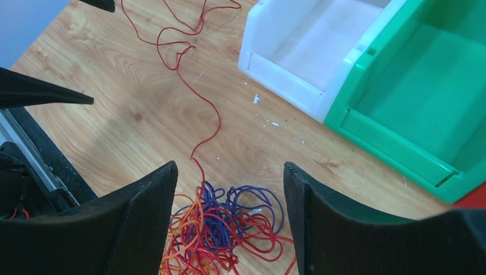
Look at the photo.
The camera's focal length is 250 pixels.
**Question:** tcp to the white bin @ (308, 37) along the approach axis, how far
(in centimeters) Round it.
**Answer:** 22

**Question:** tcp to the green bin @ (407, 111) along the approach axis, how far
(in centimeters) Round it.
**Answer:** 10

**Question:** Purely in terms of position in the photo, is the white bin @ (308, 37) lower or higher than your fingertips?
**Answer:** higher

